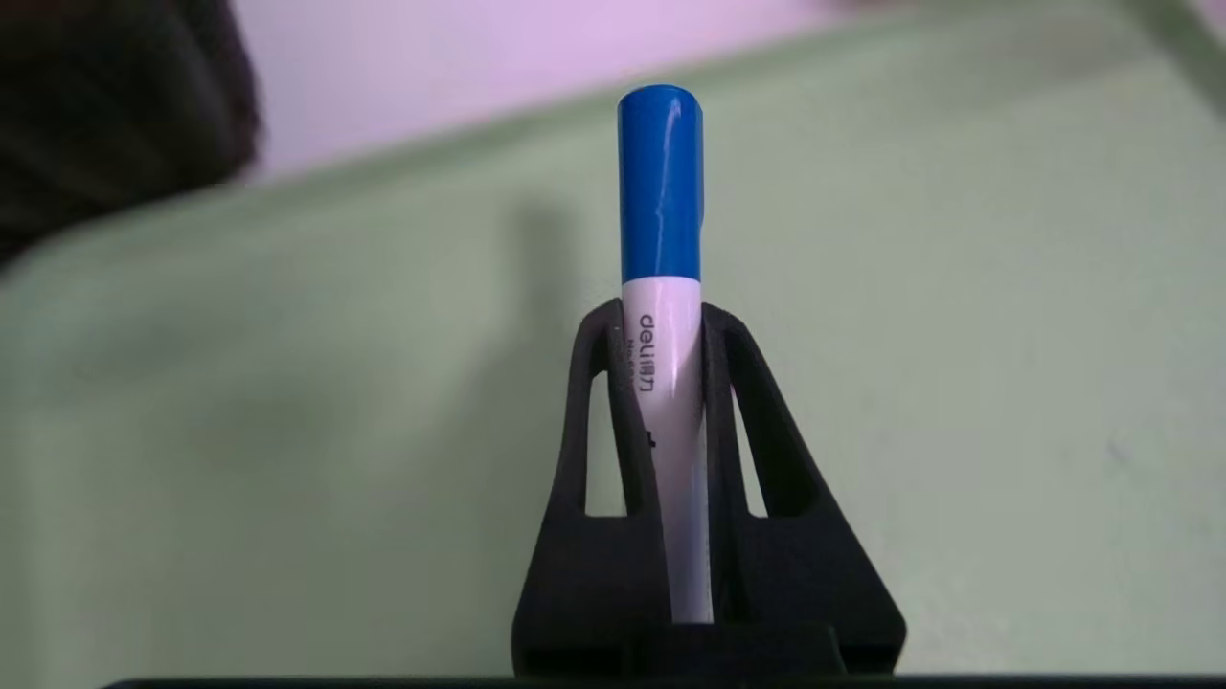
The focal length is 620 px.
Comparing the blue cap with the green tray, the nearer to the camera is the blue cap.
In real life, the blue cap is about 37 millimeters long.
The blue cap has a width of 16 millimeters.
